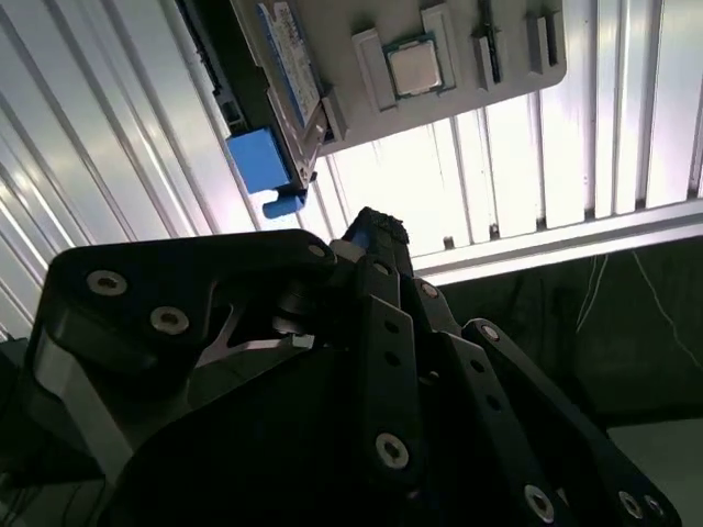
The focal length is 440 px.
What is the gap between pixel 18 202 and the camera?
0.389 metres

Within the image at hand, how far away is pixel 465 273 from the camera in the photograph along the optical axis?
0.402 metres

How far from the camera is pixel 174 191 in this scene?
0.376m

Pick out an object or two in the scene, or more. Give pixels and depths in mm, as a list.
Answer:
- disk (288, 44): 236 mm

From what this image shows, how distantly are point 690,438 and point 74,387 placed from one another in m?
2.056

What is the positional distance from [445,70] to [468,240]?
148mm

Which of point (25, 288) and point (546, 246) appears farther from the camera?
point (25, 288)

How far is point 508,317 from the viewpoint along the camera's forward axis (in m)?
1.451

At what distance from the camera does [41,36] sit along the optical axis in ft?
1.037

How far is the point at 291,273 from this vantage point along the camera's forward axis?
104mm

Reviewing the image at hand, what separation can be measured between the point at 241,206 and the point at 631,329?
1.525 m

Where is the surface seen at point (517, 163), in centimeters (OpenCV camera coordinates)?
(13.5, -7.9, 34.9)

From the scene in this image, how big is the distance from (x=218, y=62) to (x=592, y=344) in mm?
1629

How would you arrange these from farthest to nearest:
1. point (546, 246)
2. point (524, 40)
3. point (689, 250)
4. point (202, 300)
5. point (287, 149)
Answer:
point (689, 250), point (546, 246), point (524, 40), point (287, 149), point (202, 300)

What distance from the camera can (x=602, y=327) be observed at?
57.28 inches

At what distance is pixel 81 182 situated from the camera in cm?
37.6

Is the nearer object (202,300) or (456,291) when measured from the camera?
(202,300)

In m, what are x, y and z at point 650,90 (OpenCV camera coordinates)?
(0.221, -0.125, 0.315)
